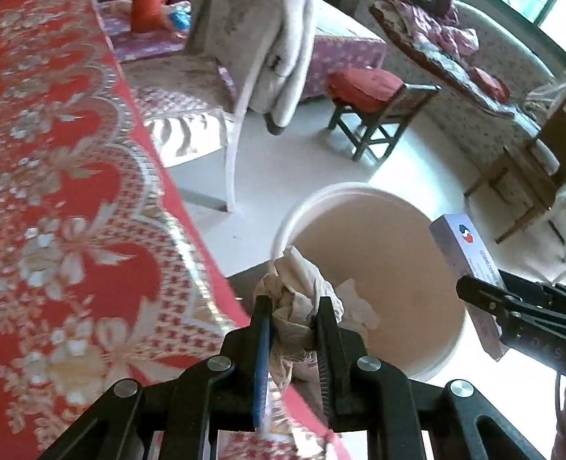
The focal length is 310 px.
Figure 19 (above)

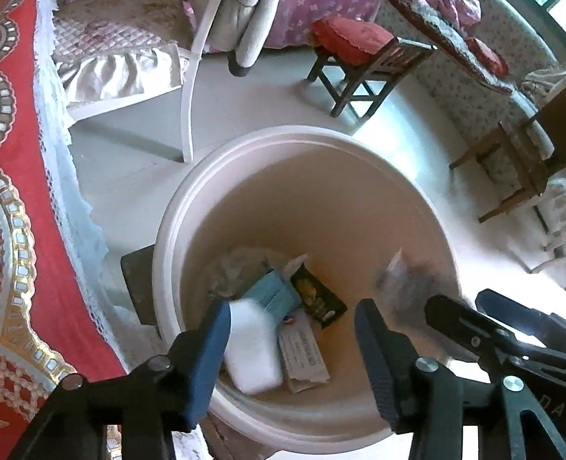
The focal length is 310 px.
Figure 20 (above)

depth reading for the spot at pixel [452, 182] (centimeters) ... 146.4
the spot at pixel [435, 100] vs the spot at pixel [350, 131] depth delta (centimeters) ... 44.1
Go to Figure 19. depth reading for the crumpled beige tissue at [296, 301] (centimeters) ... 11.4
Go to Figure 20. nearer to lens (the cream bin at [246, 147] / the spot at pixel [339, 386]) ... cream bin at [246, 147]
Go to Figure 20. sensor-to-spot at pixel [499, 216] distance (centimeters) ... 153.8
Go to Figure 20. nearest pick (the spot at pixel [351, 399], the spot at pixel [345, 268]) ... spot at pixel [351, 399]
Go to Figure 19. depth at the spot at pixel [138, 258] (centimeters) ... 23.0
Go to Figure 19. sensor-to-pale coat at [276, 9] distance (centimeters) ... 49.9
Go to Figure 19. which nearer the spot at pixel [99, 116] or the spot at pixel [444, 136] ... spot at pixel [99, 116]
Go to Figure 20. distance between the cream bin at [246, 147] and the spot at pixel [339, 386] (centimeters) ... 26.6
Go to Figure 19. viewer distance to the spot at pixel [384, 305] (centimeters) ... 51.7
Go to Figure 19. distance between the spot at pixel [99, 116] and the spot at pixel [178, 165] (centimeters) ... 94.4
